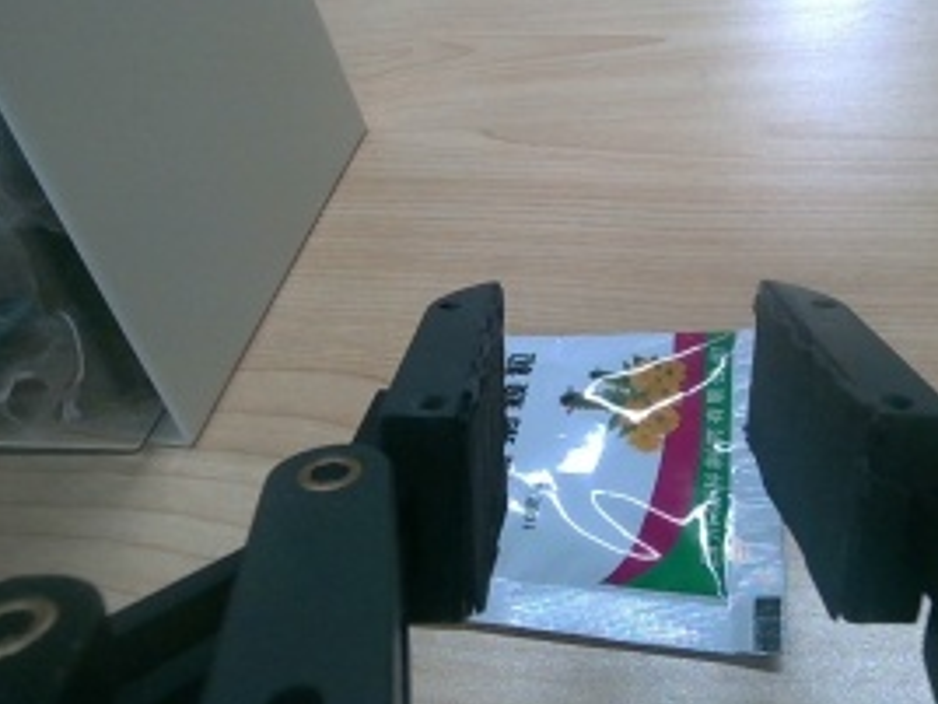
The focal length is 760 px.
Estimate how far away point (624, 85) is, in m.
0.259
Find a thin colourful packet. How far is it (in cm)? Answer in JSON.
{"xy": [642, 537], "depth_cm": 15.1}
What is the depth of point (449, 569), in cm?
7.7
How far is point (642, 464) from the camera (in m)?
0.160
